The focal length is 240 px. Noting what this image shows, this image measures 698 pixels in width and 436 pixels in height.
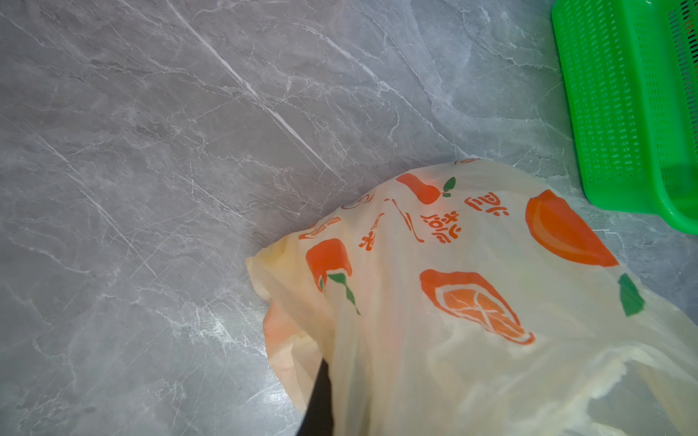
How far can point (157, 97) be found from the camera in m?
0.287

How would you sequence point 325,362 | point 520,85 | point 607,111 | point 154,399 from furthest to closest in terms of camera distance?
point 520,85 > point 607,111 > point 154,399 > point 325,362

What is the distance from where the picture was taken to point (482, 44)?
0.355 metres

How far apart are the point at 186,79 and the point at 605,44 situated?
50.5 centimetres

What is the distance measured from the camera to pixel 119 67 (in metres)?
0.283

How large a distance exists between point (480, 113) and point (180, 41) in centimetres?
39.8

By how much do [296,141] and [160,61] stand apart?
0.587 ft

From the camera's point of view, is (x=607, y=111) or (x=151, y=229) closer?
(x=151, y=229)

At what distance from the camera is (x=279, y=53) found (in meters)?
0.311

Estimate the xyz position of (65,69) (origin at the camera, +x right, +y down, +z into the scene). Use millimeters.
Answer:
(-310, -152, 275)

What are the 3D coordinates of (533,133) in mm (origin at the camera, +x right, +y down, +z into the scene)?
(282, -109, 356)

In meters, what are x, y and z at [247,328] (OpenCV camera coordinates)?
(-0.108, 0.124, 0.283)

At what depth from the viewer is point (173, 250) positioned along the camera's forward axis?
0.911ft

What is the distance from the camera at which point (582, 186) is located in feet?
1.184

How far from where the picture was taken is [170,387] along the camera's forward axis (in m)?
0.268

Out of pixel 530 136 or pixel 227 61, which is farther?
pixel 530 136

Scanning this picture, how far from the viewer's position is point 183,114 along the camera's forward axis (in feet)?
0.950

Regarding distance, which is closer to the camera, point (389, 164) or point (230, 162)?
point (230, 162)

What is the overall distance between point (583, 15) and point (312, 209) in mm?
425

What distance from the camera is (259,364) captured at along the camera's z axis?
28.2 centimetres

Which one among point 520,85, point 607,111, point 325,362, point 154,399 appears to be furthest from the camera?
point 520,85

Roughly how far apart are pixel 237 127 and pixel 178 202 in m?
0.107

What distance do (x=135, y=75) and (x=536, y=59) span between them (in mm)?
543
